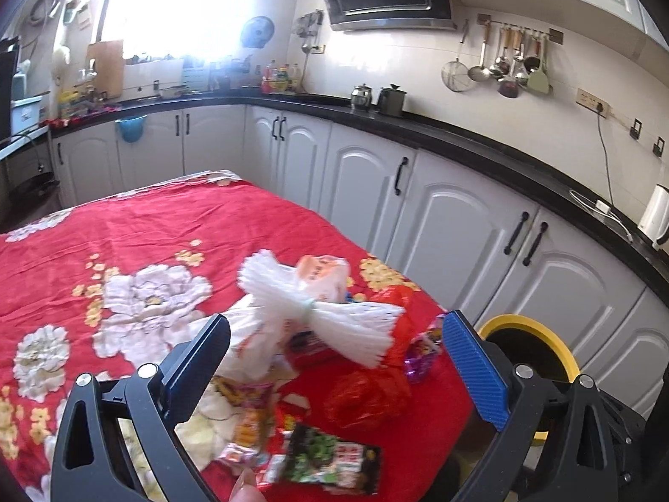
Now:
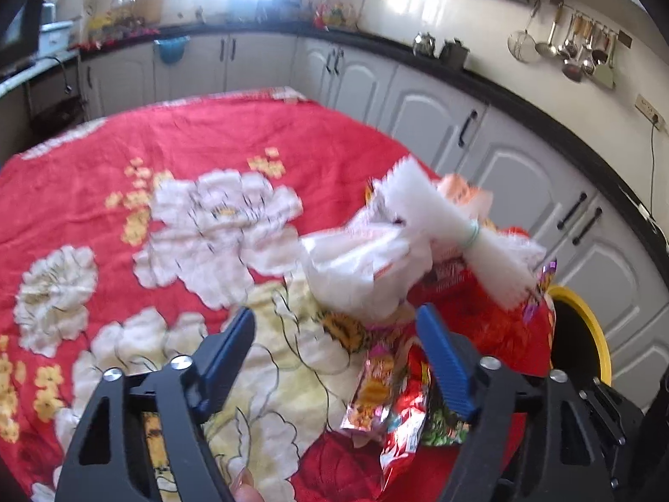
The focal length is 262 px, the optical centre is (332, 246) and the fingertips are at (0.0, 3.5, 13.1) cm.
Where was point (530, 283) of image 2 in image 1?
[380, 344]
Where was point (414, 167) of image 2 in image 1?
[260, 259]
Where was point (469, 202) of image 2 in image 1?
[323, 279]
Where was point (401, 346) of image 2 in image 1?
[269, 401]
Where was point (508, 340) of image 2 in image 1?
[372, 396]
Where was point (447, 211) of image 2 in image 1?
[280, 296]
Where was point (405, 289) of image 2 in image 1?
[269, 357]
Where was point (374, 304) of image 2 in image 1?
[246, 369]
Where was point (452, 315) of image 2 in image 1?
[333, 373]
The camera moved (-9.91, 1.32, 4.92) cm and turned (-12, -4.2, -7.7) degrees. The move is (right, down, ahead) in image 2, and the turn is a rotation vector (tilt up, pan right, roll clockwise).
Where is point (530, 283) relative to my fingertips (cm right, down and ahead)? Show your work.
Same point in image 1: (380, 344)
Lens distortion: too large to triangulate
Estimated depth ≈ 14.9 cm
Right of the camera ≈ 14.4 cm
Down from the camera ≈ 2.7 cm
From the fingertips = (right, down, depth) - fingertips = (14.4, 2.7, 14.9) - (0.0, 3.5, 13.1) = (14.4, -0.8, 1.8) cm
Would the fingertips close on that exact spot? no
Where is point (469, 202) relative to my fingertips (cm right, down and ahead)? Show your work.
Same point in image 1: (323, 279)
Lens distortion: too large to triangulate
Estimated depth ≈ 18.5 cm
Right of the camera ≈ 10.8 cm
Down from the camera ≈ -3.4 cm
From the fingertips = (right, down, depth) - fingertips = (10.8, -3.4, 18.5) - (0.0, 3.5, 13.1) = (10.8, -6.9, 5.4) cm
Would the fingertips close on that exact spot? no
